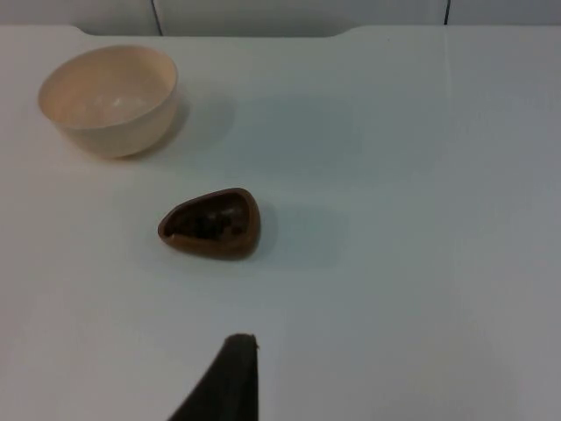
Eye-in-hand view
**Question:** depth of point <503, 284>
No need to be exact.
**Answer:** approximately 18 in

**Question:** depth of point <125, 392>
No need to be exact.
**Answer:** approximately 16 in

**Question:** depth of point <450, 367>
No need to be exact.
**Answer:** approximately 16 in

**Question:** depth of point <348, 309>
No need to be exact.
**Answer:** approximately 17 in

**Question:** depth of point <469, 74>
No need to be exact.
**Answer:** approximately 25 in

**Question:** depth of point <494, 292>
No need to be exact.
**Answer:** approximately 17 in

